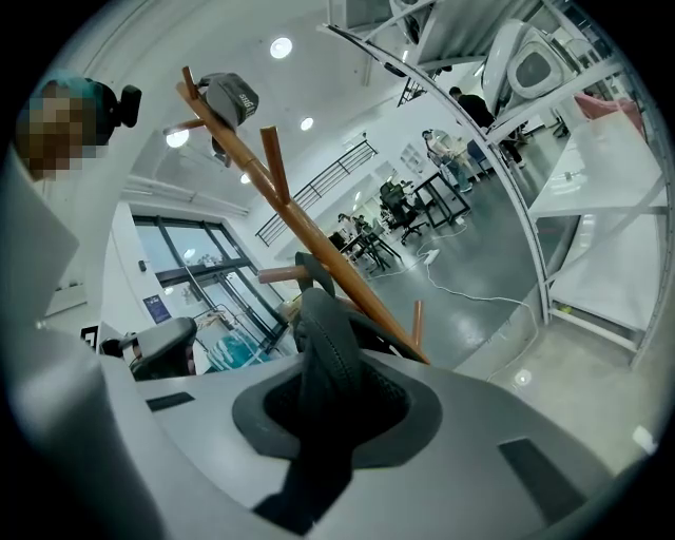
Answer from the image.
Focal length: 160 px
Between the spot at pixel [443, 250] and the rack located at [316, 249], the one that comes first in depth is the rack located at [316, 249].
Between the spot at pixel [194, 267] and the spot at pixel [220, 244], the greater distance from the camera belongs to the spot at pixel [220, 244].
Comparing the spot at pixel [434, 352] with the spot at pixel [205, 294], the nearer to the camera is the spot at pixel [434, 352].
